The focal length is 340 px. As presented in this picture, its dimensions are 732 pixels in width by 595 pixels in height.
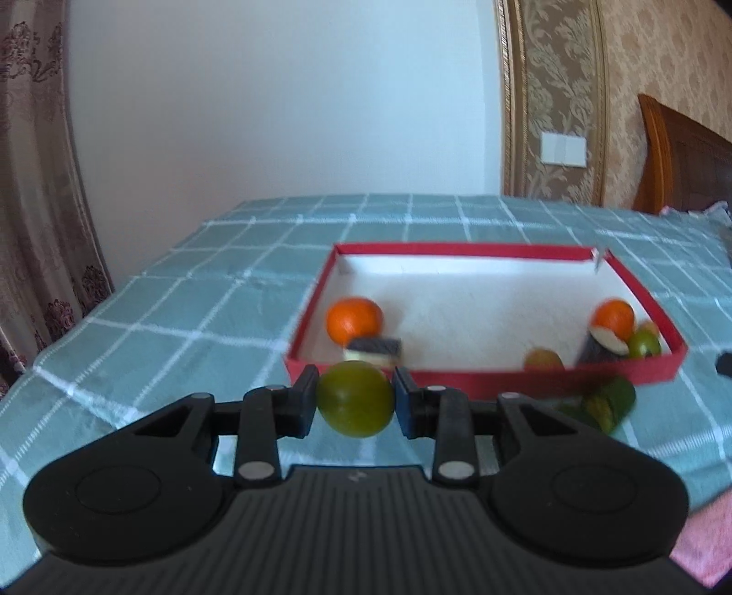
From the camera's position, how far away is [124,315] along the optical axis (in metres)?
0.333

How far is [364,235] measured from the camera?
19.14 inches

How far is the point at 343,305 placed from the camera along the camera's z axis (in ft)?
0.822

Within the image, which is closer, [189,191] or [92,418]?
[92,418]

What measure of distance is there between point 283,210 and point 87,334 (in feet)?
1.384

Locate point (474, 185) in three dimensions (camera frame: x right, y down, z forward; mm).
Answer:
(336, -299, 904)

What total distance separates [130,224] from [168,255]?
547mm

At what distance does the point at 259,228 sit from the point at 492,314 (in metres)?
0.403

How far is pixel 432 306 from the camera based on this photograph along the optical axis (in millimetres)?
305

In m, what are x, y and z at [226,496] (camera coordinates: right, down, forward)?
(-0.024, 0.038, 0.052)

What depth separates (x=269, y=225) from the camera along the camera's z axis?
21.64 inches

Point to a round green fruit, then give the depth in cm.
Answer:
[356,398], 12.0 cm

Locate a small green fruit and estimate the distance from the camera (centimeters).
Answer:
[645,344], 18.9 centimeters

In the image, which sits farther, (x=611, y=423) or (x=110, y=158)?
(x=110, y=158)

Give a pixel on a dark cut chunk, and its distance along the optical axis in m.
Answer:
(600, 346), 0.192 m

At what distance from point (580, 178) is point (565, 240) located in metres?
0.590

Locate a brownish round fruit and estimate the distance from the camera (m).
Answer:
(542, 358), 0.203 m

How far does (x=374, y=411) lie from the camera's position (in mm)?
122

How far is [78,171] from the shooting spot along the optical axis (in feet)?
2.364

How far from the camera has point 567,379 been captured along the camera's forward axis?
0.602 ft

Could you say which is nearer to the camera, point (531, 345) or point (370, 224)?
point (531, 345)
